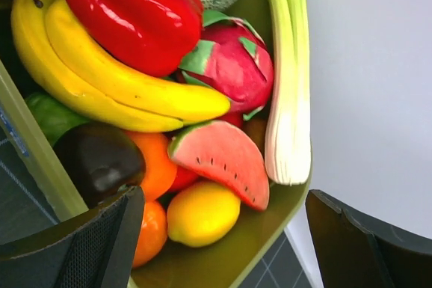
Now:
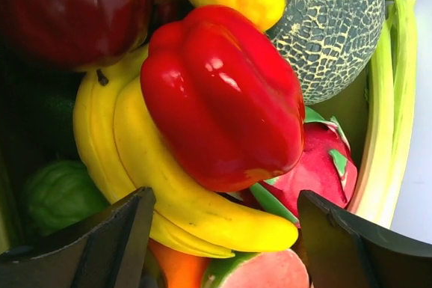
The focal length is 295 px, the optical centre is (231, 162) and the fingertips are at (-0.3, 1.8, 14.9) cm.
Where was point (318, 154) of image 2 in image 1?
[232, 44]
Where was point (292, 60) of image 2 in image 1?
out of view
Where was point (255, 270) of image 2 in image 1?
[208, 136]
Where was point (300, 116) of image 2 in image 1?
[198, 8]
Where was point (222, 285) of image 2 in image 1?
[181, 141]
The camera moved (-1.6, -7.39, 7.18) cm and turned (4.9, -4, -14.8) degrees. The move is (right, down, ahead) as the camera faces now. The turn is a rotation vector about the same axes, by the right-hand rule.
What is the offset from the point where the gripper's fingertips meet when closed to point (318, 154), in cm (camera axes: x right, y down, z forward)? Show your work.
Same point in image 1: (232, 44)
Lens distortion: small
Without the rotation = (232, 44) rotated by (-4.9, 4, 14.8) degrees = (278, 78)
Disparity in y = 78 - 154 = -76 px
Pixels from centre = 78 - 162 = -84 px
Depth = (focal length × move down - pixels from centre × move ahead) / disparity = (295 × (-7.39) - (-84) × 7.18) / (-76) = (-2180.05 - (-603.12)) / (-76) = -1576.93 / (-76) = 20.7 cm
Right of the camera = (x - centre x) × depth / focal length = (318 - 231) × 20.7 / 295 = 6.1 cm
Down from the camera = (y - centre y) × depth / focal length = (154 - 162) × 20.7 / 295 = -0.6 cm
From the fingertips = (right, down, depth) - fingertips = (6.1, -0.6, 20.7) - (-0.3, 1.8, 14.9) = (6.4, -2.4, 5.8) cm
Would the fingertips close on that exact spot? no
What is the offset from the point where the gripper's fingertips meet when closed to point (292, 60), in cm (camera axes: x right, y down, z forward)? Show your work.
Same point in image 1: out of view, so can't triangulate
Estimated depth ≈ 18.1 cm
Right of the camera = (x - centre x) × depth / focal length = (292 - 231) × 18.1 / 295 = 3.7 cm
Down from the camera = (y - centre y) × depth / focal length = (60 - 162) × 18.1 / 295 = -6.3 cm
From the fingertips = (right, down, depth) - fingertips = (3.7, -6.3, 18.1) - (-0.3, 1.8, 14.9) = (4.0, -8.1, 3.2) cm
Would the fingertips close on that exact spot? no
